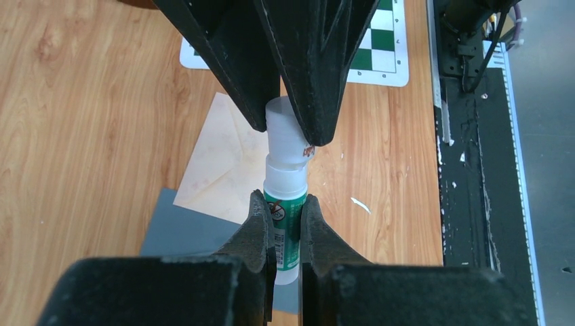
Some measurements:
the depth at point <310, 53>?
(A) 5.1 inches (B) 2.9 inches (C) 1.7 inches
B
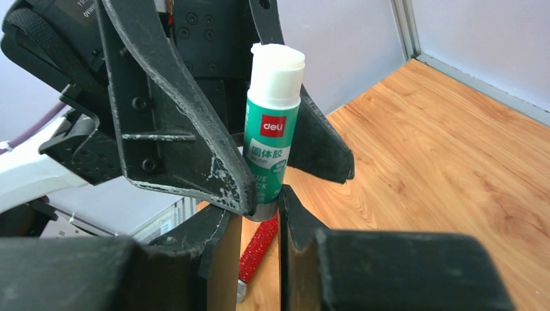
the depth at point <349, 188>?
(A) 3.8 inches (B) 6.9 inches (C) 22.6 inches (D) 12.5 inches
C
